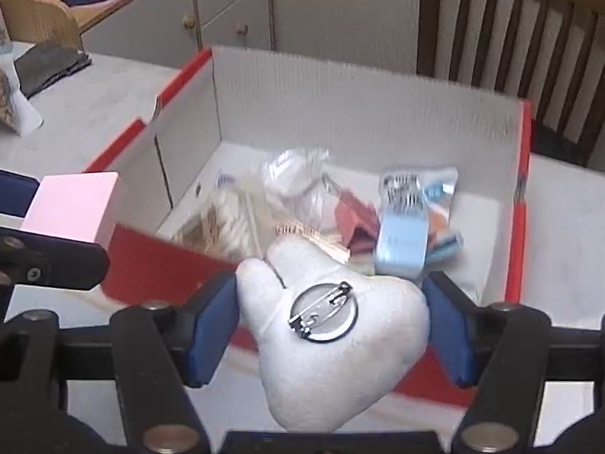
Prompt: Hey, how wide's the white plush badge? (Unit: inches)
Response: The breadth of the white plush badge is about 1.7 inches.

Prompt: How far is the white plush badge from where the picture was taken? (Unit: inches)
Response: Seen from the camera, the white plush badge lies at a depth of 4.7 inches.

